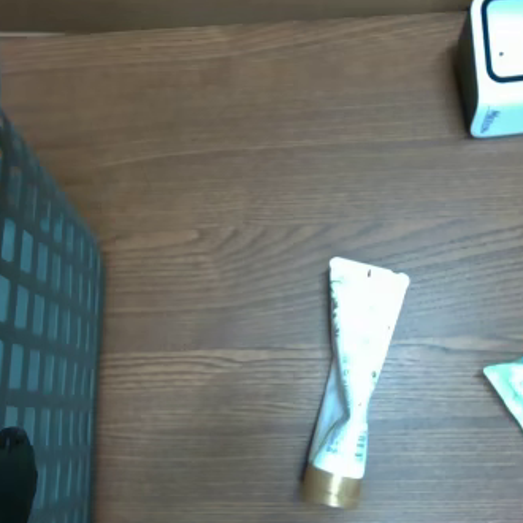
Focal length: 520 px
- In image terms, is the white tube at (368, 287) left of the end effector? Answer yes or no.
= no
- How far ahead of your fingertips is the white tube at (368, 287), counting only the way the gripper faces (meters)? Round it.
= 0.35
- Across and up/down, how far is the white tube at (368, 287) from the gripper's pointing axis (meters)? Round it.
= right 0.07, then down 0.14
